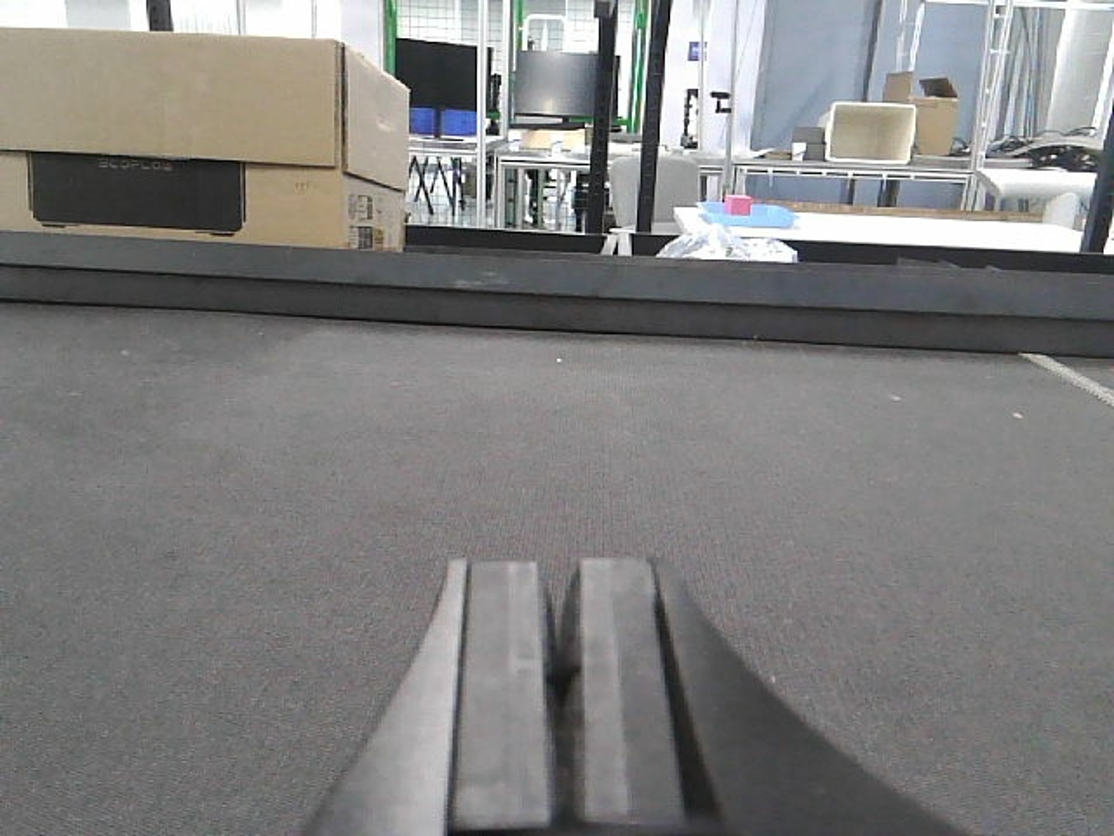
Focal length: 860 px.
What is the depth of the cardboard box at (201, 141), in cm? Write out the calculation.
Real size ~ 20.8 cm
Edge pixels: (197, 237), (207, 35)
Size in the image = sqrt((207 - 197)**2 + (237 - 35)**2) = 202 px
Distance = focal length * real size / size in the image = 860 * 20.8 / 202 = 88.6 cm
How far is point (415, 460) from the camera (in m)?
0.58
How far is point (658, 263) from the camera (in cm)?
97.3
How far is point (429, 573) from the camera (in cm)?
44.8
